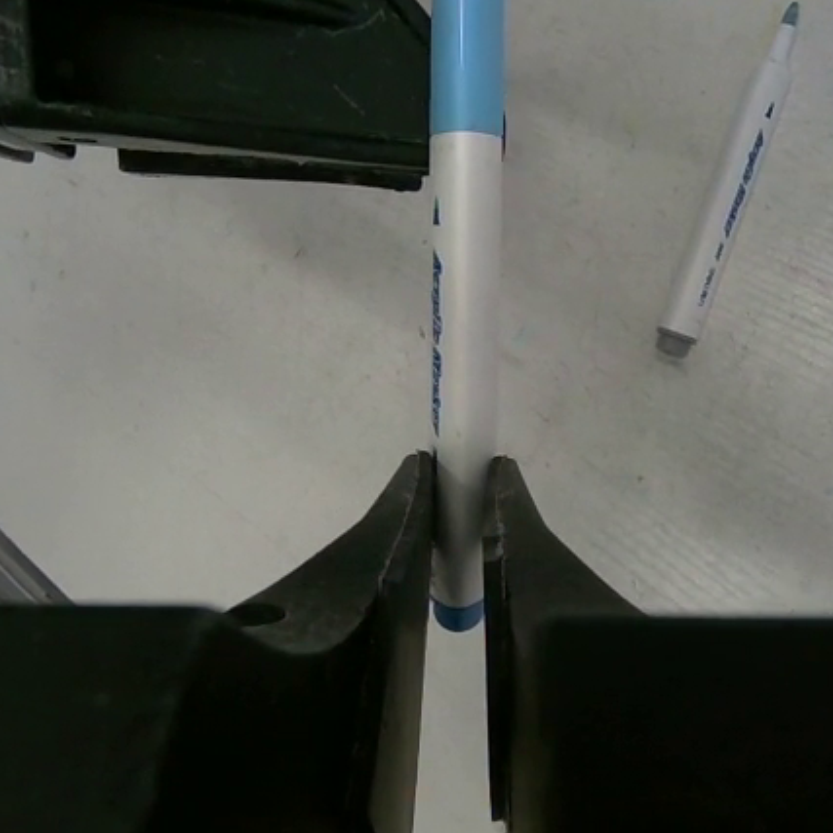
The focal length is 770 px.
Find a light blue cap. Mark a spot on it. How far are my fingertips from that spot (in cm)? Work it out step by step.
Where the fingertips would meet: pixel (463, 477), depth ≈ 14.9 cm
Light blue cap: pixel (467, 8), depth ≈ 12.7 cm
Forward = object depth − fingertip depth = 12.7 − 14.9 = -2.2 cm
Right of the fingertips ≈ 0.1 cm
Down from the fingertips ≈ -8.1 cm
Straight-line distance = √(forward² + right² + down²) = √((-2.2)² + 0.1² + (-8.1)²) = 8.4 cm
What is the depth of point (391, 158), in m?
0.14
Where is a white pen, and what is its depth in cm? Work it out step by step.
Pixel: (697, 281)
Edges: (670, 356), (796, 5)
Apparent span = √((796 − 670)² + (356 − 5)²) = 373 px
True span ≈ 11.4 cm
Distance = focal length × true span ÷ apparent span = 770 × 11.4 ÷ 373 = 23.5 cm
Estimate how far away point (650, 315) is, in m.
0.25
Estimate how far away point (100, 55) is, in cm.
11.6
